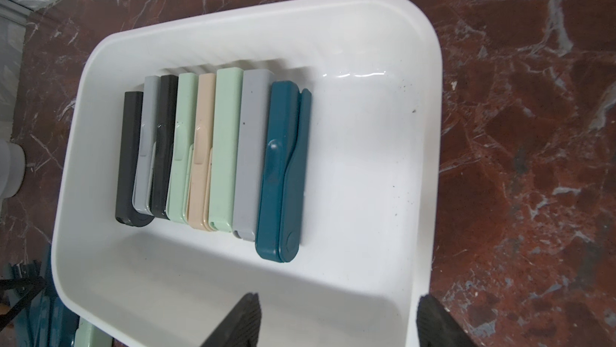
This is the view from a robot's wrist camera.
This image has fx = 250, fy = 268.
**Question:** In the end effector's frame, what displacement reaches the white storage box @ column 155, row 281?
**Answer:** 0.198 m left; 0.146 m down; 0.127 m forward.

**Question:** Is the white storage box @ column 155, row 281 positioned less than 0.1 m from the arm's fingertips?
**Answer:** No.

